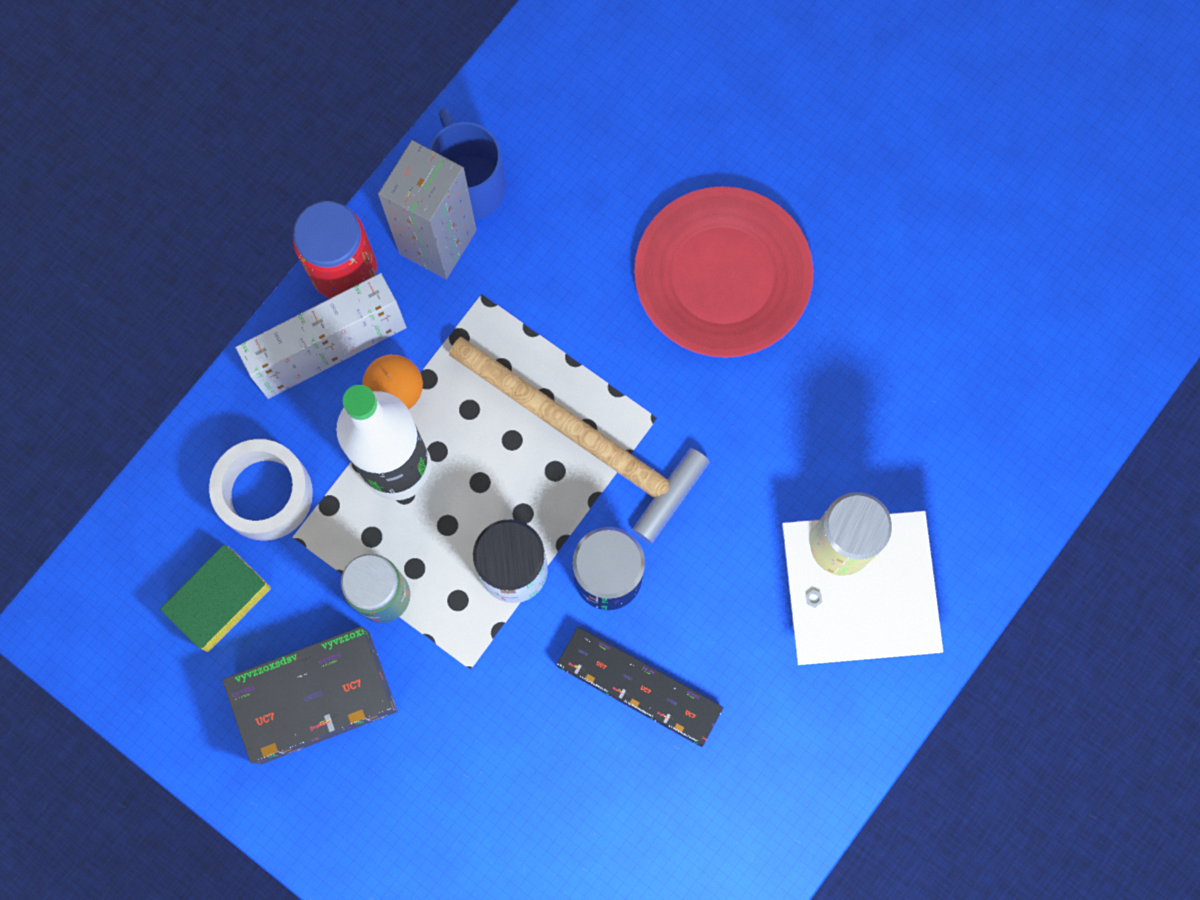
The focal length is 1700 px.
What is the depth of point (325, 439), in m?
1.878
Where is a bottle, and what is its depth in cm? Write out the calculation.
Position in the image: (383, 443)
Edges: (349, 457), (415, 424)
Apparent size = √((415 - 349)² + (457 - 424)²) = 74 px
True size ≈ 7.3 cm
Distance = focal length · true size / apparent size = 1700 · 7.3 / 74 = 167.7 cm
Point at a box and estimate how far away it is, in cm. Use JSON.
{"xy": [428, 209], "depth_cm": 173.2}
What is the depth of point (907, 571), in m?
1.754
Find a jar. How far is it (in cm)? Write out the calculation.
Position in the image: (375, 588)
Edges: (355, 608), (396, 567)
Apparent size = √((396 - 355)² + (608 - 567)²) = 58 px
True size ≈ 5.9 cm
Distance = focal length · true size / apparent size = 1700 · 5.9 / 58 = 172.9 cm
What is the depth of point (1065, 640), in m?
2.757
